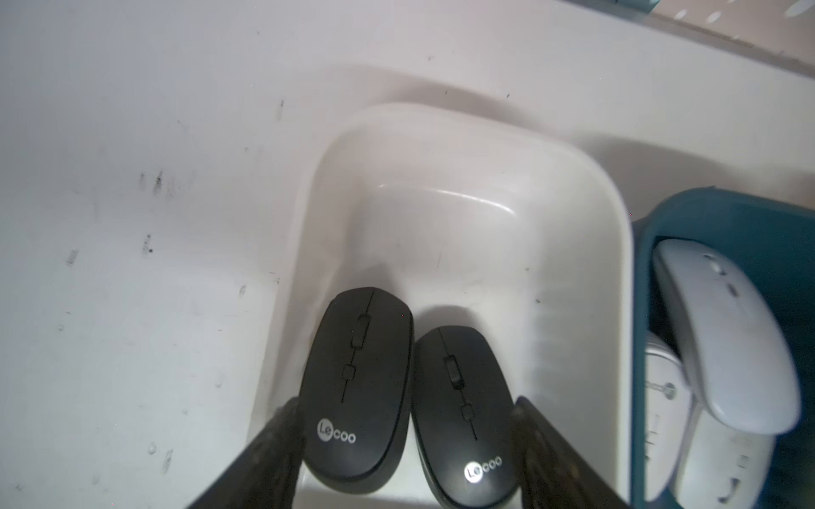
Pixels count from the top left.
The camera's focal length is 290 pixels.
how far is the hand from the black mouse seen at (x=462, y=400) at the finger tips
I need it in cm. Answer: 7.6
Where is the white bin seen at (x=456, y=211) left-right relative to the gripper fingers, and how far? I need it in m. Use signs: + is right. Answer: +0.036
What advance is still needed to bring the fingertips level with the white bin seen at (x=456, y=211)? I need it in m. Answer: 0.127
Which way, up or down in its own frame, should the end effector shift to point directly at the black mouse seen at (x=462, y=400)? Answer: down
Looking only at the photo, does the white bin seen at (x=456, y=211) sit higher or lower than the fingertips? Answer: higher
